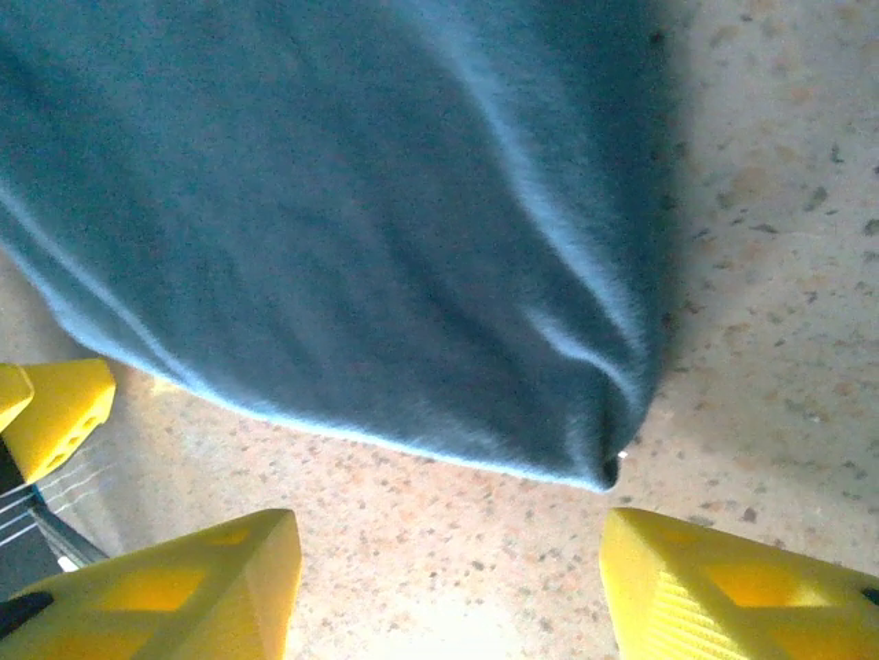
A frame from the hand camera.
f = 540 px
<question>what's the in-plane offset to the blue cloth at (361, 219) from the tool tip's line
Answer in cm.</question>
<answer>1.9 to the left; 4.3 up</answer>
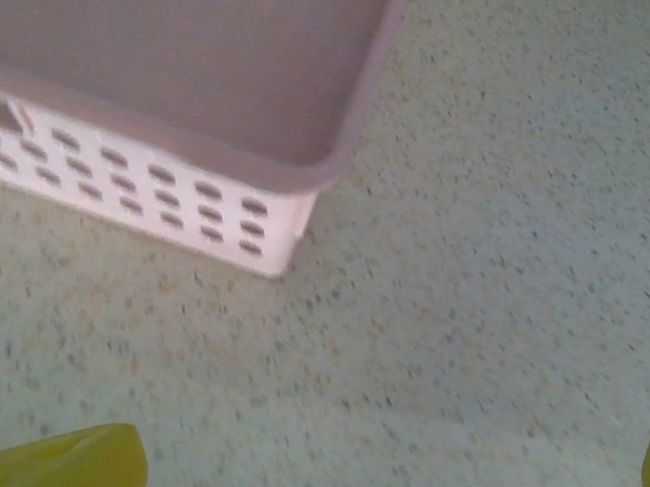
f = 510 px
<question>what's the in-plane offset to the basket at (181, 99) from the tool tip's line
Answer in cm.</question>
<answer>10.0 to the left; 3.6 up</answer>
